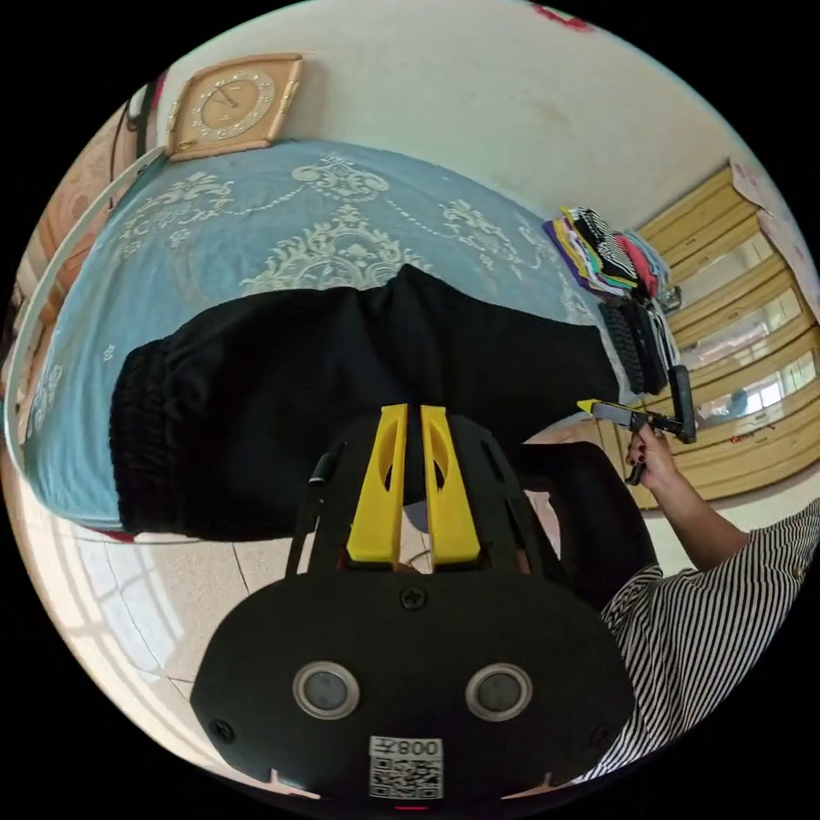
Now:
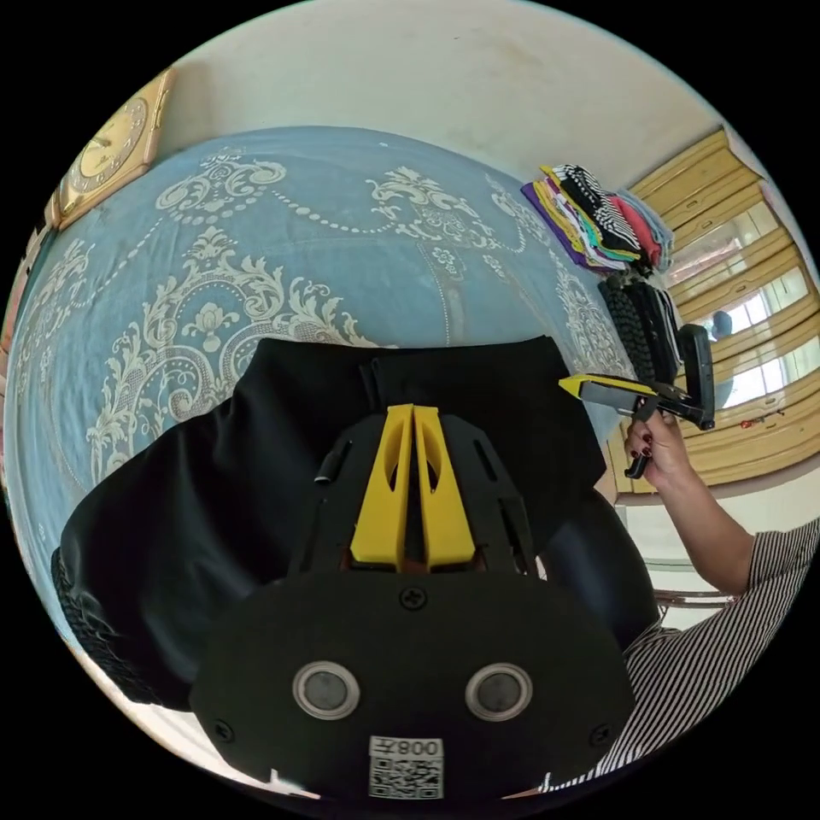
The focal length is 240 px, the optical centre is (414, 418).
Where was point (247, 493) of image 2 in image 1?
[386, 326]
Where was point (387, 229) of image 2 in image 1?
[453, 237]
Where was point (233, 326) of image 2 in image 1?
[373, 260]
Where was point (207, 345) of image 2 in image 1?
[357, 263]
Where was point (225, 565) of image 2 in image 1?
[362, 356]
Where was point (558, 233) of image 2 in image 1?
[568, 261]
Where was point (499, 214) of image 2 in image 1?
[523, 242]
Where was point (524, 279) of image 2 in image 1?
[537, 285]
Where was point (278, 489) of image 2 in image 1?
[405, 329]
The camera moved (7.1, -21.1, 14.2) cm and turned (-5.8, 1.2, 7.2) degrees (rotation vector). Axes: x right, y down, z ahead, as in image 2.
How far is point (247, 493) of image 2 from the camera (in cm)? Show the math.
Same point in image 1: (386, 326)
Lens distortion: too large to triangulate
Depth: about 15.9 cm
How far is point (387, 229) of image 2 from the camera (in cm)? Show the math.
Same point in image 1: (453, 237)
Lens distortion: too large to triangulate
Depth: about 30.6 cm
